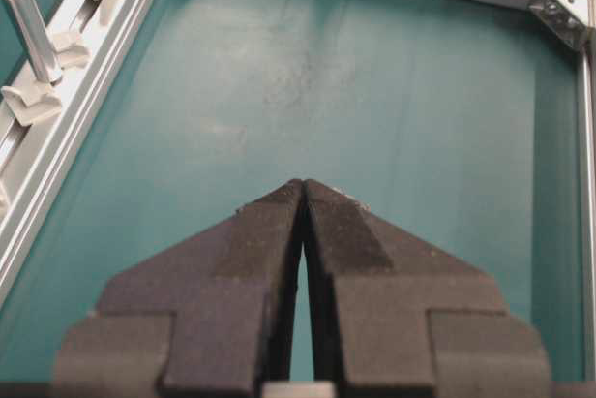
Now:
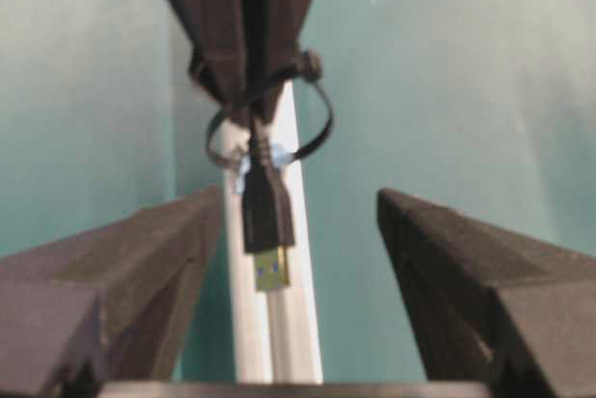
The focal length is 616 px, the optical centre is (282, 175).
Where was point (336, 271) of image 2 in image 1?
out of view
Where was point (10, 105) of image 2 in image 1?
[382, 166]
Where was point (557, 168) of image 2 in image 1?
out of view
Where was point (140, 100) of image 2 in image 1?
[500, 194]
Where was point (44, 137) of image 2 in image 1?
[410, 202]
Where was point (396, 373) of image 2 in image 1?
out of view
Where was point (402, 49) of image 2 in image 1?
out of view
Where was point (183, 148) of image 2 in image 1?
[537, 249]
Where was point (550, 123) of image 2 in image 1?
out of view
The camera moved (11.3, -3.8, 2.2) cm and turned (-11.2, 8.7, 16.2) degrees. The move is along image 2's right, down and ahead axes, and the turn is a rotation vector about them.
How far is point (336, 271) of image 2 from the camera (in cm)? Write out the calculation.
Same point in image 1: out of view, so can't triangulate
Estimated depth ≈ 25.4 cm
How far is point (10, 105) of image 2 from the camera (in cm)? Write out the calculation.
Same point in image 1: (382, 166)
Lens distortion: small
Corrected for the turn = (382, 166) rotated by (11.2, -8.7, -16.2) degrees = (266, 31)
Disparity in x = 266 − 10 = 256 px
Pixels from centre = 266 − 282 = -16 px
Depth = (focal length × move right − pixels from centre × move ahead) / disparity = (616 × 11.3 − (-16) × 2.2) / 256 = (6960.8 − (-35.2)) / 256 = 6996 / 256 = 27.3 cm
